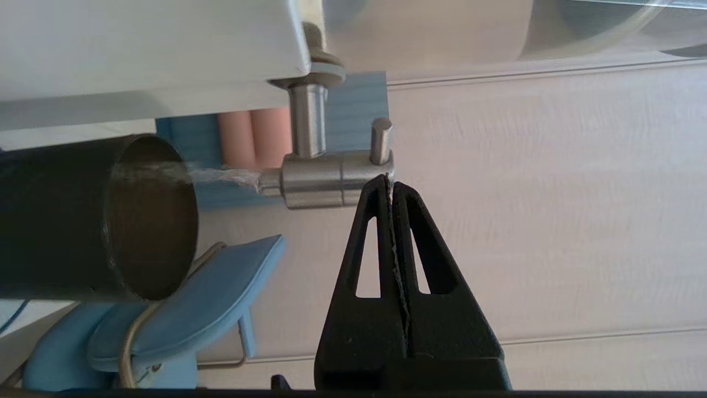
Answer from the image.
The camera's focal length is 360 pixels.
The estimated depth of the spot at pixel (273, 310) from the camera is 1.35m.
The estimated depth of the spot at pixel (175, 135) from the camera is 1.25m.
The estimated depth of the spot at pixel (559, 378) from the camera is 1.31m.
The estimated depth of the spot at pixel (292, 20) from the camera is 0.12m.
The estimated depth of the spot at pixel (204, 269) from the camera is 0.96m.
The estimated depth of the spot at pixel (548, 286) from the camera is 1.26m.
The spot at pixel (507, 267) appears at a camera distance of 1.25m.
